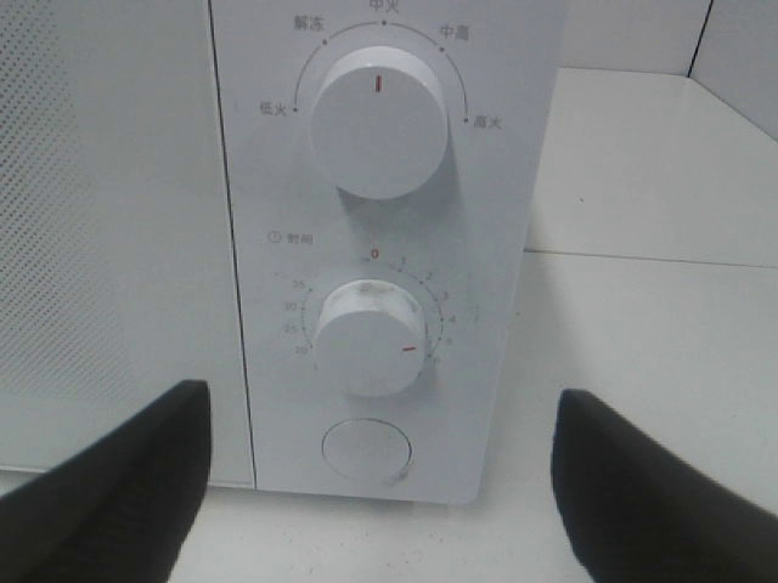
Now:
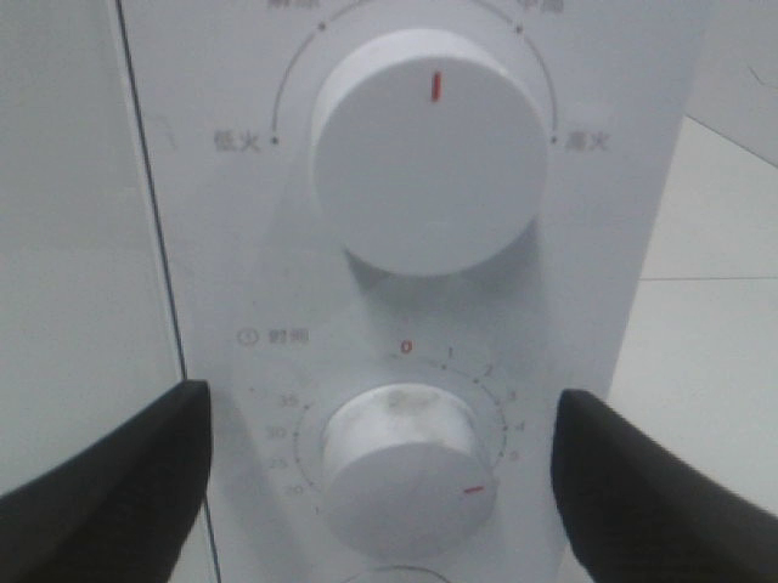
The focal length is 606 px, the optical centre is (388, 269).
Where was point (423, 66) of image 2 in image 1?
[371, 71]
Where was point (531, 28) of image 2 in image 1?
[449, 49]
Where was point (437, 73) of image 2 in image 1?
[378, 76]
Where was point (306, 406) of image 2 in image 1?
[310, 289]
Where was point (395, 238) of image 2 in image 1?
[357, 173]
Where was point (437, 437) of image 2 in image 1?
[387, 310]
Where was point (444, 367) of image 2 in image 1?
[400, 270]
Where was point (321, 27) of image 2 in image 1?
[324, 42]
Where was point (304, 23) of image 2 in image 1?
[312, 44]
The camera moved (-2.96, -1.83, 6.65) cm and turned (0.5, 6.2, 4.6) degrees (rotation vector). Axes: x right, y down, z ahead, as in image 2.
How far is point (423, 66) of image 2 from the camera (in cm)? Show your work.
In image 1: (371, 71)
Lens distortion: small
Corrected for the turn = (371, 71) rotated by (-0.5, -6.2, -4.6) degrees = (289, 79)
Disparity in x = 289 - 423 = -134 px
Pixels from centre = 289 - 388 = -99 px
Depth = (focal length × move right - pixels from centre × move ahead) / disparity = (606 × (-2.96) - (-99) × 6.65) / (-134) = (-1793.76 - (-658.35)) / (-134) = -1135.41 / (-134) = 8.5 cm
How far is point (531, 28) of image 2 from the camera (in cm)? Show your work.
In image 1: (449, 49)
Lens distortion: small
Corrected for the turn = (449, 49) rotated by (-0.5, -6.2, -4.6) degrees = (366, 54)
Disparity in x = 366 - 531 = -165 px
Pixels from centre = 366 - 388 = -22 px
Depth = (focal length × move right - pixels from centre × move ahead) / disparity = (606 × (-2.96) - (-22) × 6.65) / (-165) = (-1793.76 - (-146.3)) / (-165) = -1647.46 / (-165) = 10.0 cm
